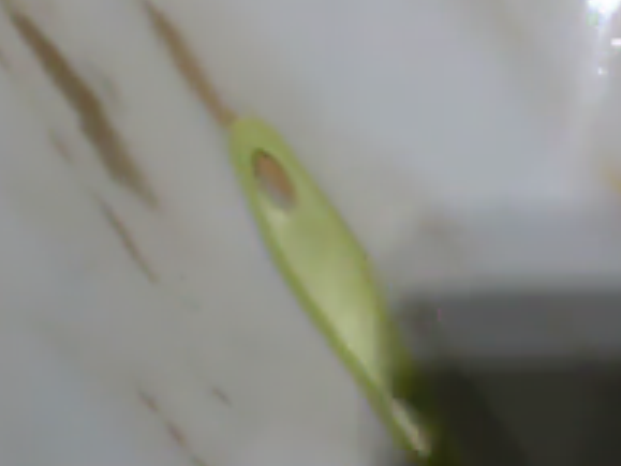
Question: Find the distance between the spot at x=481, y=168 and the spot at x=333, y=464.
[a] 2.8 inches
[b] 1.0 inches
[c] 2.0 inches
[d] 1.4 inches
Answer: a

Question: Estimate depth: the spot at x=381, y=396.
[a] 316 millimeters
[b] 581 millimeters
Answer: a

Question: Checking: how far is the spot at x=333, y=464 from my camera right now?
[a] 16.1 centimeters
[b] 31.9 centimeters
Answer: b

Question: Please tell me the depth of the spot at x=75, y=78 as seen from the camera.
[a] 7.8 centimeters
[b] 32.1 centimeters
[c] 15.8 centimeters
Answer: b

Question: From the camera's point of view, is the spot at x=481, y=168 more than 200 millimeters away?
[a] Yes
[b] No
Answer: a

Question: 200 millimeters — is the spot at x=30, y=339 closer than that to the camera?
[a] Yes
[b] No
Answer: b

